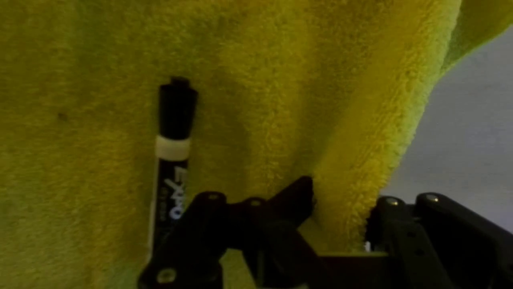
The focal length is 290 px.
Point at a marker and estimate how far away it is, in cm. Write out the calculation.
Location: (172, 172)
Edge pixels: (156, 164), (187, 167)
Apparent size = sqrt((187 - 156)^2 + (167 - 164)^2) = 31 px
Physical size ≈ 1.5 cm
Depth = focal length * physical size / apparent size = 290 * 1.5 / 31 = 14.0 cm
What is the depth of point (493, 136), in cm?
17.4
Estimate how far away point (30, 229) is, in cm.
15.3
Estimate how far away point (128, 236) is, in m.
0.165
